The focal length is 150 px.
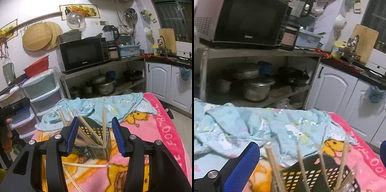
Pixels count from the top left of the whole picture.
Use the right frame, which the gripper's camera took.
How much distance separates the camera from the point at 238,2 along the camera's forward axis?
1.673 feet

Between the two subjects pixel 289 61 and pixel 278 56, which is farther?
pixel 289 61

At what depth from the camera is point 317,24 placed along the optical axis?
1.647 meters

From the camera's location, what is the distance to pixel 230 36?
57.4 centimetres

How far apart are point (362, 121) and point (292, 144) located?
1.164 m

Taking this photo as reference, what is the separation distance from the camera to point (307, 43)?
124.4cm

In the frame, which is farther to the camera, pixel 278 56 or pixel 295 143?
pixel 278 56

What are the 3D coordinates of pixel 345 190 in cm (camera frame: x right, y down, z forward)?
(7.6, 13.7, 17.3)

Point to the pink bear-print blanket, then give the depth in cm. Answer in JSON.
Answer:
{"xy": [375, 165], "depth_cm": 46.1}

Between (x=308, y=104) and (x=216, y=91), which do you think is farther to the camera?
(x=308, y=104)

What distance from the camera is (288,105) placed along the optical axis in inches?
50.08

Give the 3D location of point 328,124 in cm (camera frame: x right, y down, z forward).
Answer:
(16.8, 12.7, 63.4)

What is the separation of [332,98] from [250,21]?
1151 mm

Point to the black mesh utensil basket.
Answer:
(315, 187)

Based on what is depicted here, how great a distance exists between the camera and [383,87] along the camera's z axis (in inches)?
46.45

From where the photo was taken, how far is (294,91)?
130.2 cm

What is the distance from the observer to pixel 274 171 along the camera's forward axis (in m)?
0.235

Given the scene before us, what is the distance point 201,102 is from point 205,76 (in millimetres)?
102

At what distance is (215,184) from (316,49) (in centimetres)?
150.4
